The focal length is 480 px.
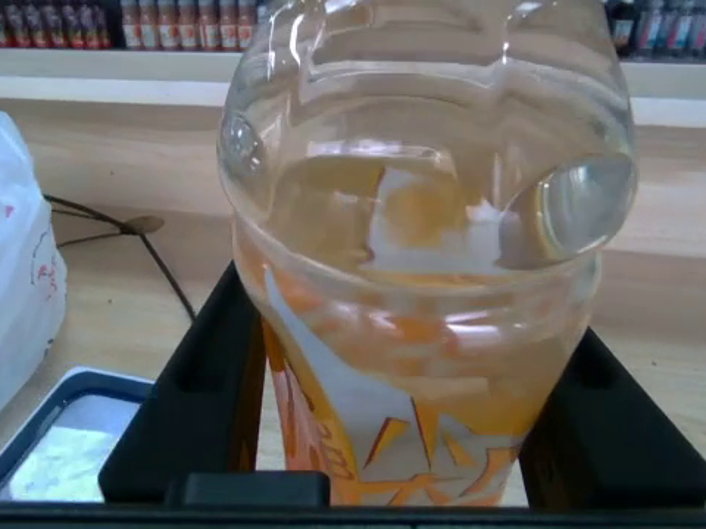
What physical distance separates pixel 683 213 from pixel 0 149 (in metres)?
0.57

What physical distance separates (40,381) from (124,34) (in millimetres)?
1832

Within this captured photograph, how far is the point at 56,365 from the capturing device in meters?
0.37

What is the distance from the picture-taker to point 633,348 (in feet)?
1.24

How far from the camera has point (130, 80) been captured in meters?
0.42

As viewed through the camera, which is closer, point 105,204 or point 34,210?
point 34,210

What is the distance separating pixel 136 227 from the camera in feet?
1.82

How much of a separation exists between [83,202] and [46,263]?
308 mm

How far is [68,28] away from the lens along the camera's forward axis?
66.33 inches

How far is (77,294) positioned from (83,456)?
0.877 feet

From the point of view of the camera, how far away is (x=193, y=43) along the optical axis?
177.5 centimetres

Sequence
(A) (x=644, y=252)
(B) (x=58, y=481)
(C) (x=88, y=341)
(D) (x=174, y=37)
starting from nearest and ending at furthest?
(B) (x=58, y=481), (C) (x=88, y=341), (A) (x=644, y=252), (D) (x=174, y=37)

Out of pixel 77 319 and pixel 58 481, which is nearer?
pixel 58 481

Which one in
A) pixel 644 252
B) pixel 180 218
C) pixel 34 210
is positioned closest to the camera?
pixel 34 210

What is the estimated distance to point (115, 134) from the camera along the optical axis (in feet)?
1.80

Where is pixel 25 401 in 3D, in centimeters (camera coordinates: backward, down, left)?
(-33.8, 9.8, 23.4)

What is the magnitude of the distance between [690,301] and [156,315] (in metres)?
0.46

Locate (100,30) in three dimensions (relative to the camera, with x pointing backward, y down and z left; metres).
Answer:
(-1.709, -0.847, 0.911)

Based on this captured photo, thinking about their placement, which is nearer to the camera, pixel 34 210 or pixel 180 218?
pixel 34 210

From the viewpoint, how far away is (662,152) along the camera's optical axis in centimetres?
43.7

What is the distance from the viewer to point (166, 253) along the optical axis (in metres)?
0.50

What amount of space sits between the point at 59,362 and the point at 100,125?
299 millimetres

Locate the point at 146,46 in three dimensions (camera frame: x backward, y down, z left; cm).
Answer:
(-176.3, -81.1, 76.7)
